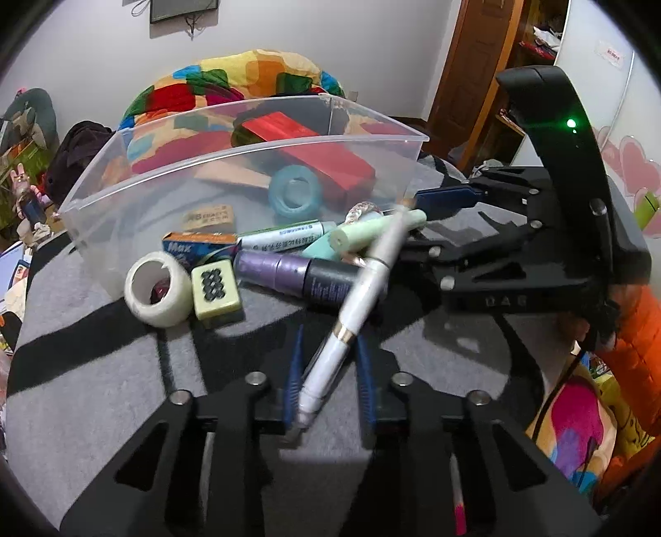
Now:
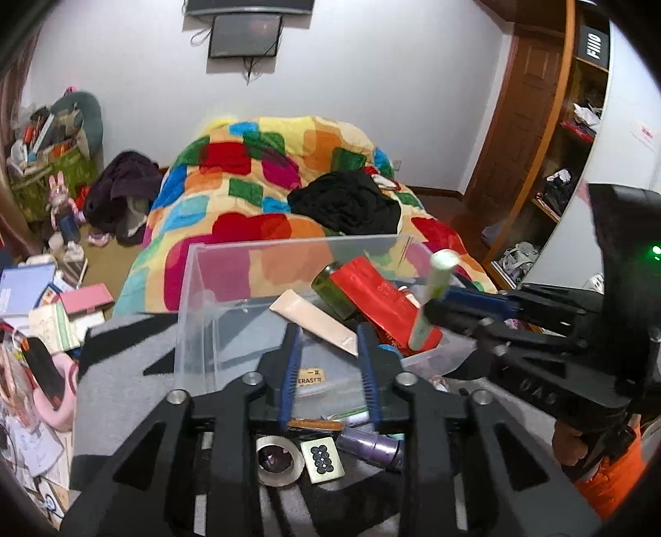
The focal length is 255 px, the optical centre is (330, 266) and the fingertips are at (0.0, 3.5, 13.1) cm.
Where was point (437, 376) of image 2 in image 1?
[365, 202]
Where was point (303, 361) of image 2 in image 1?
[214, 203]
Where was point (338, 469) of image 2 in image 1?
[232, 295]
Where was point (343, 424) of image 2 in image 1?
[242, 242]
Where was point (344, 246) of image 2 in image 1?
[260, 107]
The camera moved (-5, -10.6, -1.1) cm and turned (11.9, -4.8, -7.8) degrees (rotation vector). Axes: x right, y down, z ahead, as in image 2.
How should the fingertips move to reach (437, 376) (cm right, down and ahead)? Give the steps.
In image 1: (365, 202)
Lens distortion: too large to triangulate
Depth: about 21.4 cm
Right of the camera: about 10.3 cm
Down from the camera: about 10.6 cm
Offset = (right, down, depth) - fingertips = (10.3, 10.6, 21.4) - (0.0, 3.5, 13.1) = (10.3, 7.1, 8.3) cm
Would closing now pinch that exact spot? no
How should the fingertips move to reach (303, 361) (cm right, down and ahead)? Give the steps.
In image 1: (214, 203)
Lens distortion: too large to triangulate
Depth: about 22.5 cm
Right of the camera: about -2.5 cm
Down from the camera: about 8.9 cm
Offset = (right, down, depth) - fingertips = (-2.5, 8.9, 22.5) - (0.0, 3.5, 13.1) = (-2.5, 5.4, 9.4) cm
Would closing now pinch that exact spot? no
